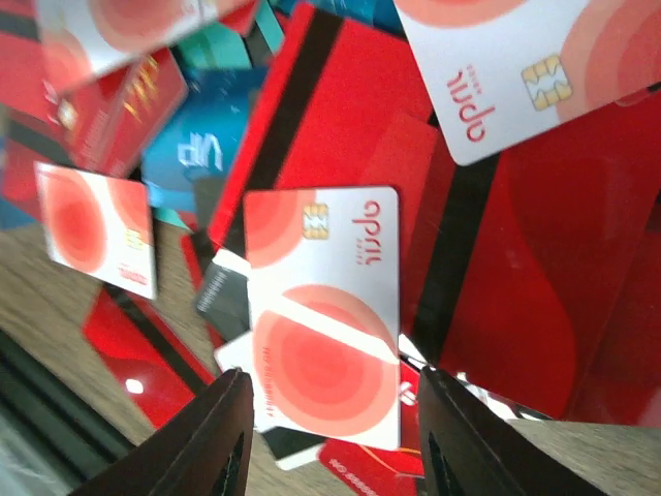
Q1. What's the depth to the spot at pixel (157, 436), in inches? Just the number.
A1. 2.5

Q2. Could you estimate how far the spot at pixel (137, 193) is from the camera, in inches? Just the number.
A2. 6.9

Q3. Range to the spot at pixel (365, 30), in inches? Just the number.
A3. 4.7

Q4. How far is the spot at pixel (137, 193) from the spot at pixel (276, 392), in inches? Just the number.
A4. 4.1

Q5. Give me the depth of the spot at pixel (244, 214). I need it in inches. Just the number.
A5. 5.6

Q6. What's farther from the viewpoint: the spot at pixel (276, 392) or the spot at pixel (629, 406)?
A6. spot at pixel (276, 392)

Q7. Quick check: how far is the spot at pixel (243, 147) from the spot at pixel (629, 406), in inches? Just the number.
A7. 5.4

